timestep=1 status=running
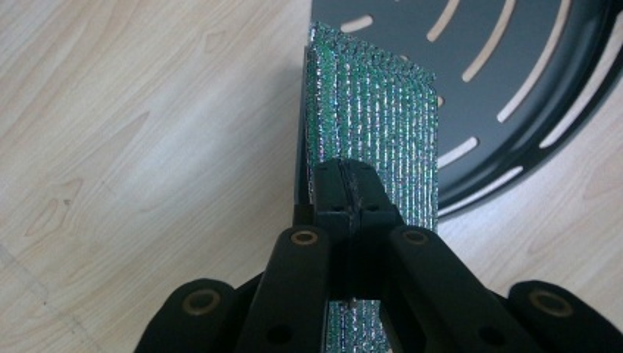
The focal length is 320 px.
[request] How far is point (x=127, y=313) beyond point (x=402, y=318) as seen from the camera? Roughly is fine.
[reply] 173 millimetres
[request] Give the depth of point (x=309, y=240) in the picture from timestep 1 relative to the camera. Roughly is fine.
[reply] 76 millimetres
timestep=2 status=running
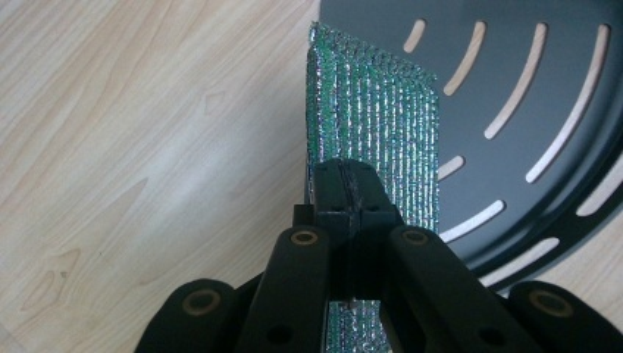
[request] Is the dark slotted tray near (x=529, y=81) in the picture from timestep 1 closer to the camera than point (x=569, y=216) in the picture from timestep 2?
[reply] no
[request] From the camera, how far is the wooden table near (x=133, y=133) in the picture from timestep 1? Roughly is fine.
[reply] 242 millimetres
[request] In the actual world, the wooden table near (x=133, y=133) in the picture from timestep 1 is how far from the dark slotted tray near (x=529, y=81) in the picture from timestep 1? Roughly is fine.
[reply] 302 millimetres
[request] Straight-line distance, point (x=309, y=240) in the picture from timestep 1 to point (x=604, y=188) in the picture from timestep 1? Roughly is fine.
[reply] 274 millimetres
